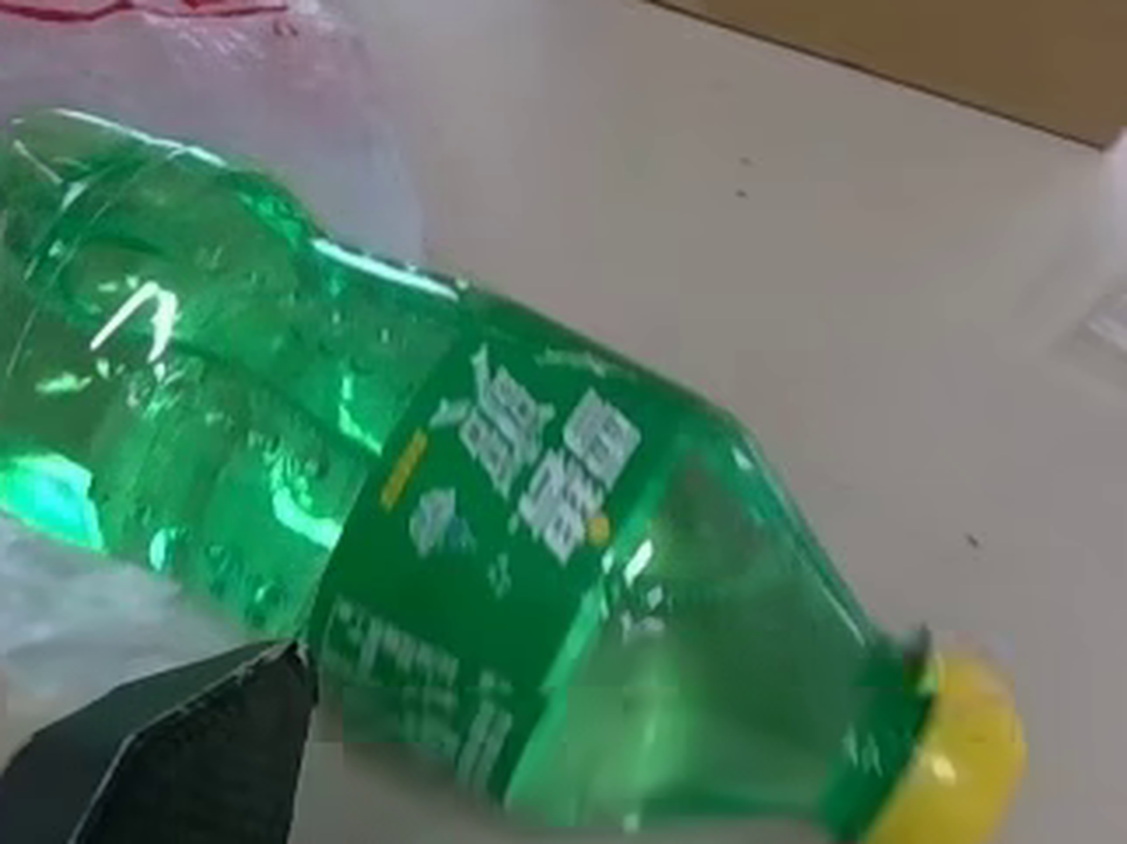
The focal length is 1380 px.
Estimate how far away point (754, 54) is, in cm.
42.4
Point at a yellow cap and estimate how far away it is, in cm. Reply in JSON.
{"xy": [932, 835], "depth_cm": 18.4}
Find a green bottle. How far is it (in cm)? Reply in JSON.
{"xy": [551, 583], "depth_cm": 16.6}
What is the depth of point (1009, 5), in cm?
42.7
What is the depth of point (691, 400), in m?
0.183
